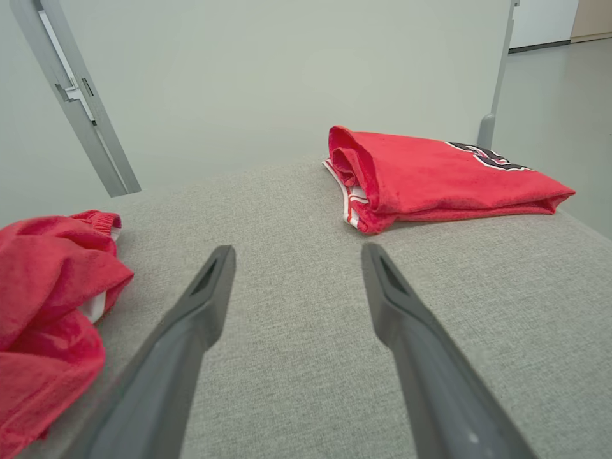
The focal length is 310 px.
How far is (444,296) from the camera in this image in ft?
0.76

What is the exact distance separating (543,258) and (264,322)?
0.742ft

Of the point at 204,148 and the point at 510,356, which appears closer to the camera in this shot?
the point at 510,356

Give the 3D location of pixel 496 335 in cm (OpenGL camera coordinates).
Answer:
(12.2, -6.7, -20.6)

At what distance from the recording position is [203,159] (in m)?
0.75

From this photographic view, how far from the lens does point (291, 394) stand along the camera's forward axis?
184 mm

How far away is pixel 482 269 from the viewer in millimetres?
252

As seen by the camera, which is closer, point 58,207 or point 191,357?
point 191,357

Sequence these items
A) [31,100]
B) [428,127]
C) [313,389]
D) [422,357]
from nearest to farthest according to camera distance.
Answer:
[422,357], [313,389], [31,100], [428,127]

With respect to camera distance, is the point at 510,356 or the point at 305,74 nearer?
the point at 510,356

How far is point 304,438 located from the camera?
167mm

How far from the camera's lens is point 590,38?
304.6cm

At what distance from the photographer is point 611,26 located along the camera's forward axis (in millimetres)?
3032

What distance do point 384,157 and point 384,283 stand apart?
261mm

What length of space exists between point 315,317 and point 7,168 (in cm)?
81.3

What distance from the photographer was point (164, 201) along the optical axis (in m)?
0.40

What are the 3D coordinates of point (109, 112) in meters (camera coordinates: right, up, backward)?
(-0.423, 0.253, -0.644)

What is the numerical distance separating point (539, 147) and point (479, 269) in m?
1.53

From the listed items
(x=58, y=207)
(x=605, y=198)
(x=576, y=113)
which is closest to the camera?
(x=58, y=207)

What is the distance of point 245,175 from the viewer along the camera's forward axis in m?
0.45

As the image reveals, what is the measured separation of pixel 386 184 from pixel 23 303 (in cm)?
27.4

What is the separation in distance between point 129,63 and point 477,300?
2.373 feet

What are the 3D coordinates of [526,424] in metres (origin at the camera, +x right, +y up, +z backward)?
(0.115, -0.101, -0.165)
